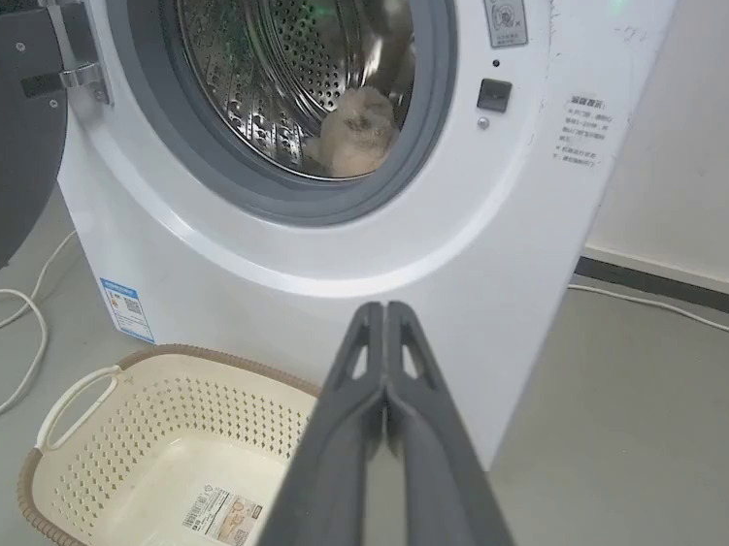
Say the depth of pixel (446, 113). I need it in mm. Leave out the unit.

388

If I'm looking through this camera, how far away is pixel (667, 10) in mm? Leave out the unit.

276

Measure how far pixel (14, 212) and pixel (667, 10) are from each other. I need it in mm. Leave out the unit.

578

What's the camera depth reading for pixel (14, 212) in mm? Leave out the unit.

479

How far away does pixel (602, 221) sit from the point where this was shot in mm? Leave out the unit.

906

